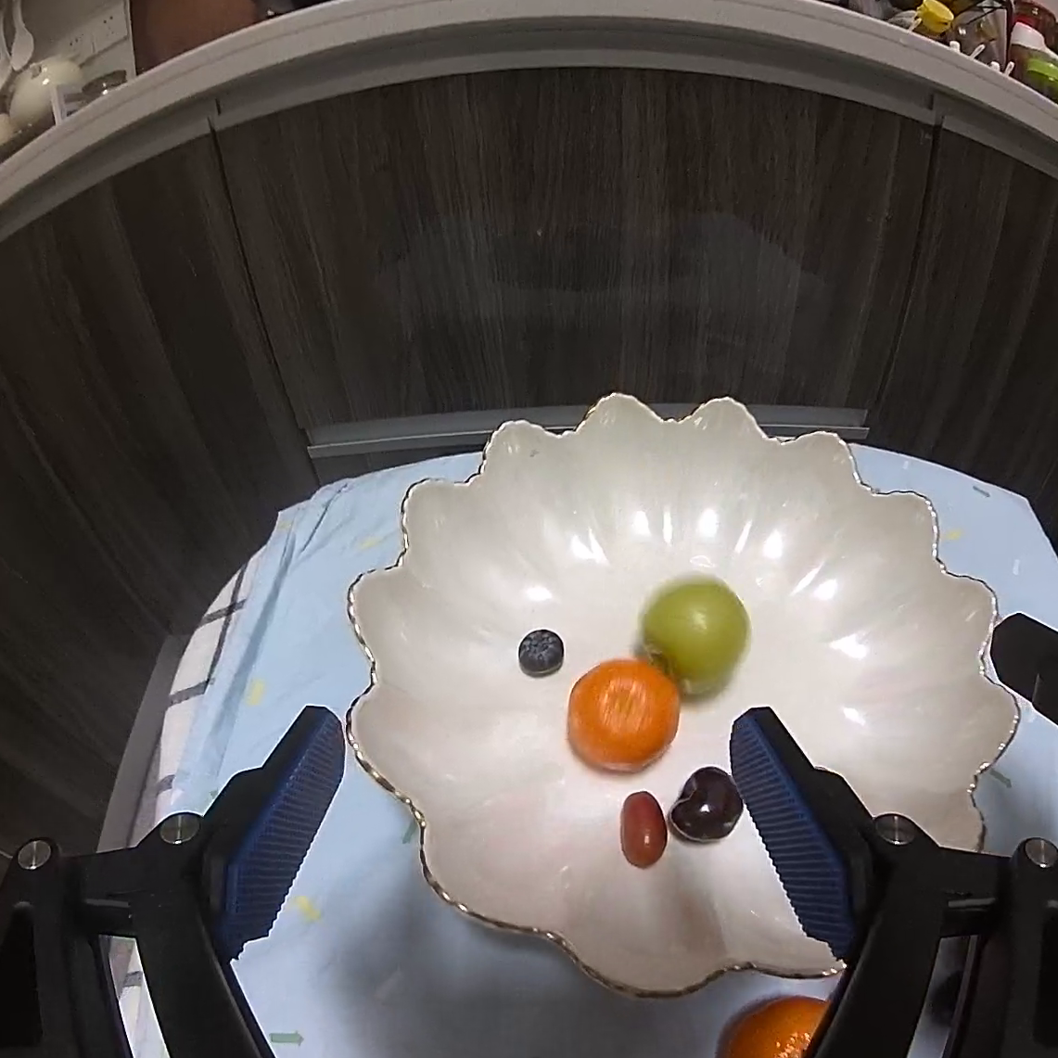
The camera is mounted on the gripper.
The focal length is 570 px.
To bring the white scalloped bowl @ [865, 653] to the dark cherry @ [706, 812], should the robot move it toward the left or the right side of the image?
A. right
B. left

B

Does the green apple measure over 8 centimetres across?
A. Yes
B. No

B

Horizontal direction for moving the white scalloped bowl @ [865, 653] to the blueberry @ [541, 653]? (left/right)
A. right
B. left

B

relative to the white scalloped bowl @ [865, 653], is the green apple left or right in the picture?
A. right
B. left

B

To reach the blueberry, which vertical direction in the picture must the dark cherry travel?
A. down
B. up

B

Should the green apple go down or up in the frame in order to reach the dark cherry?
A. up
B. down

B

